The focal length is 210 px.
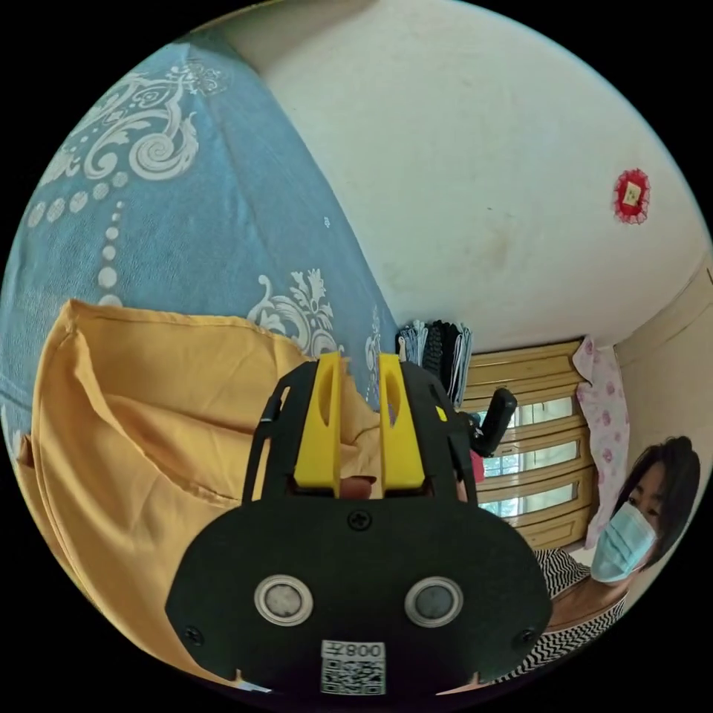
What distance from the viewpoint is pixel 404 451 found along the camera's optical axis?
69 mm

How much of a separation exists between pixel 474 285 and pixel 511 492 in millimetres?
1640

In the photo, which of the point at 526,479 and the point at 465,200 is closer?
the point at 465,200

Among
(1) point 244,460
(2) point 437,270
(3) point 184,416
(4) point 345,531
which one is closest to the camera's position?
(4) point 345,531

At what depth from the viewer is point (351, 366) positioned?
1.572 feet

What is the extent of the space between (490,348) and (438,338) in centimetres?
93.8

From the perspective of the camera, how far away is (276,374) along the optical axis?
0.731 ft

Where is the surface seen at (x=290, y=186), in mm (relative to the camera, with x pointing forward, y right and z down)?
(264, -117, -294)

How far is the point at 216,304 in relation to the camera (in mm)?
164

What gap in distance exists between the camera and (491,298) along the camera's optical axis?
2.975 feet

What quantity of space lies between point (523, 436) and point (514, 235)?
5.041 ft

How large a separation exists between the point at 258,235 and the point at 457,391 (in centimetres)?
96.0

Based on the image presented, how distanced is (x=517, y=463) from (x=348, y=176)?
2.043 m

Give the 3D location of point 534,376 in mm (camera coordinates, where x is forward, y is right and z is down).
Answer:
(1389, 1467, 129)

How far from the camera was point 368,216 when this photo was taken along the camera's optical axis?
20.69 inches

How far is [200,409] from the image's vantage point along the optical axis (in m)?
0.133

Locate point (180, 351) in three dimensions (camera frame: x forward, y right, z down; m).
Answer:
(0.122, -0.135, -0.007)

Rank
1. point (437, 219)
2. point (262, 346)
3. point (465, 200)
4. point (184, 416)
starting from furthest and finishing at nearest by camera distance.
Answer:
point (437, 219) → point (465, 200) → point (262, 346) → point (184, 416)

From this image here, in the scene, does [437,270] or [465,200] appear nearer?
[465,200]

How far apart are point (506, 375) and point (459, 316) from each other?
83.7 centimetres

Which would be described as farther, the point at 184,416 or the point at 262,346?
the point at 262,346

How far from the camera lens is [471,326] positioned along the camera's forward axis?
1.217 m

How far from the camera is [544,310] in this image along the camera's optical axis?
0.963 metres
